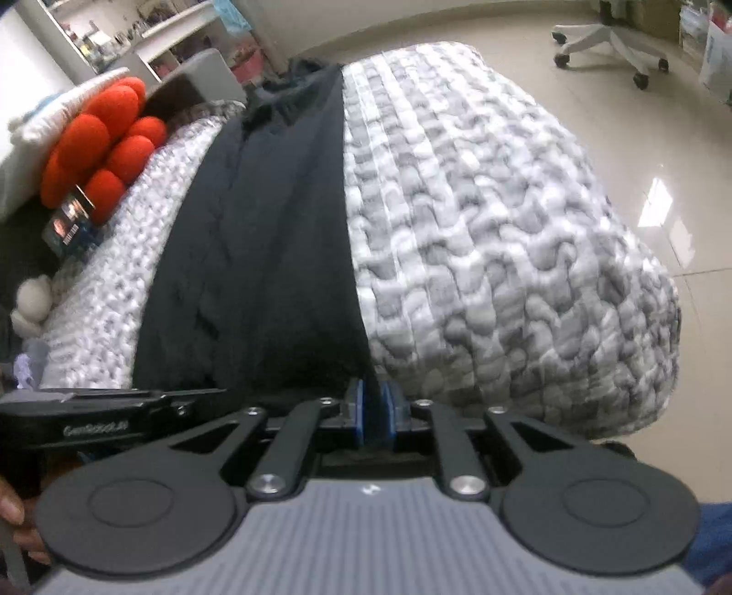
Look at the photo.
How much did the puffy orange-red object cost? Can't tell from the photo
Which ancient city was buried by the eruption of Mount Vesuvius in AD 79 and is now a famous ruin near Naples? The city was Pompeii.
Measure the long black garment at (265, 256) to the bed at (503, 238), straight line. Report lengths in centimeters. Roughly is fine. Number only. 18
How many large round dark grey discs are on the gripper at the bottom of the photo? Two
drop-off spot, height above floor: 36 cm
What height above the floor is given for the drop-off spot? The height given for the drop-off spot is 36 cm.
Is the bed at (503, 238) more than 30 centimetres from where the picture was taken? No
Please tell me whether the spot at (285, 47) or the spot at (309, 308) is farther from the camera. spot at (285, 47)
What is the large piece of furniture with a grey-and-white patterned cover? A bed
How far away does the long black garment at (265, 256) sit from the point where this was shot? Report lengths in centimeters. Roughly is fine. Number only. 26
